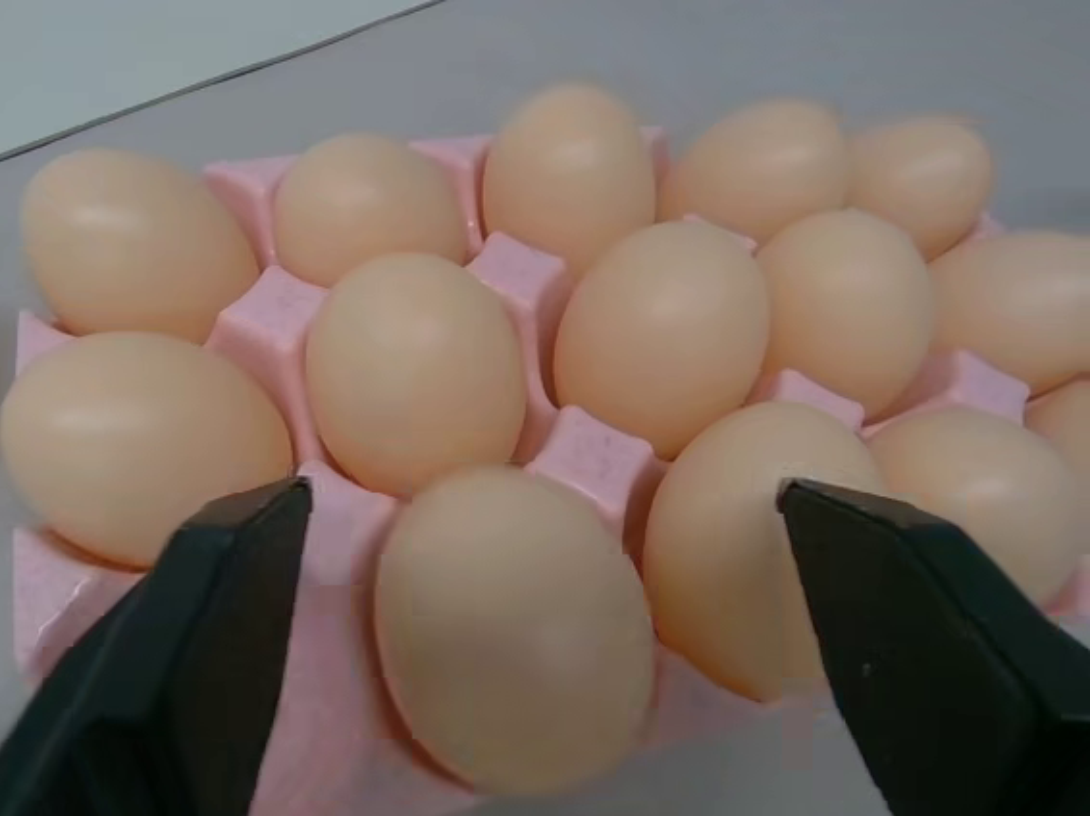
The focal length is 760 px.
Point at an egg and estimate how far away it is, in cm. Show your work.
Pixel: (515, 636)
Endpoints: (478, 470), (547, 791)
Size in pixels = √((547 − 478)² + (791 − 470)²) = 328 px
Physical size ≈ 4.7 cm
Depth = focal length × physical size ÷ size in pixels = 760 × 4.7 ÷ 328 = 10.9 cm
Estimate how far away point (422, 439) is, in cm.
12.5
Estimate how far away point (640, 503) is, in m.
0.130
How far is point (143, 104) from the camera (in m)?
0.209
